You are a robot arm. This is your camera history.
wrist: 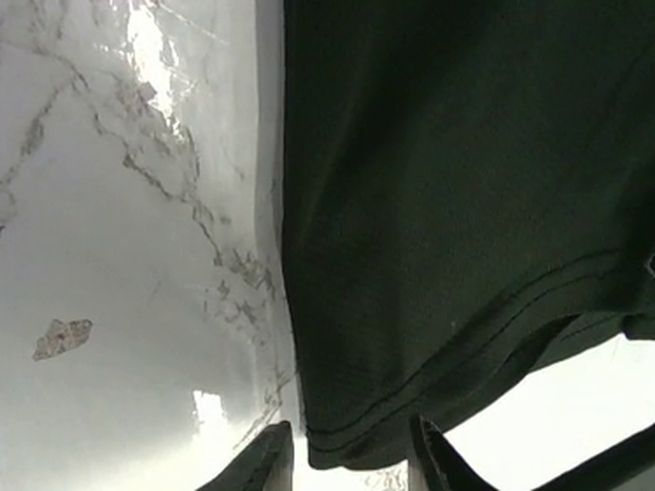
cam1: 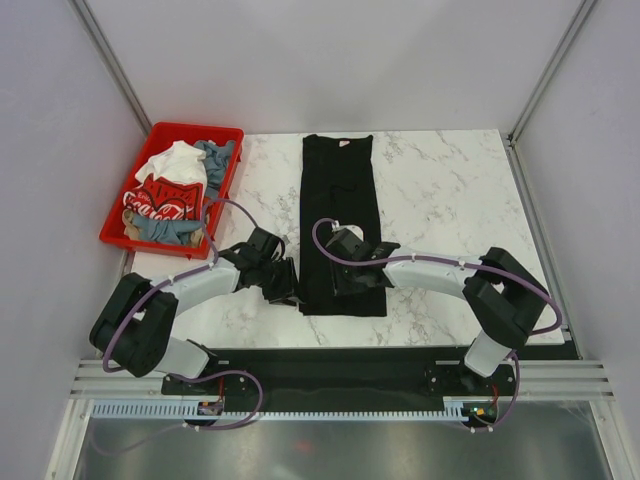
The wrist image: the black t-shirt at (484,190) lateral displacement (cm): 3.0 to the right
